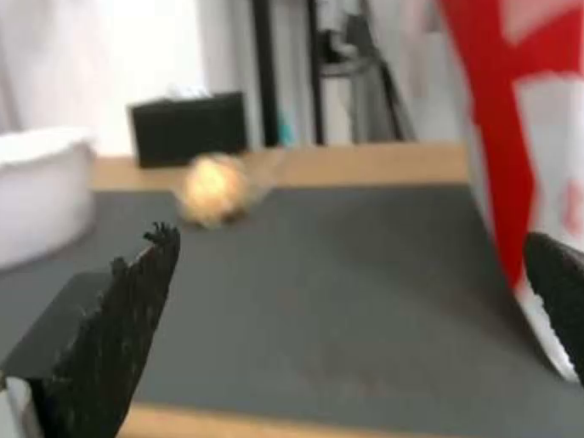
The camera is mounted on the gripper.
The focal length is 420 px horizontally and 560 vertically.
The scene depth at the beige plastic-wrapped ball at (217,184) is 20.1 in.
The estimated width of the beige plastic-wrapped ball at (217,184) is 3.3 in.
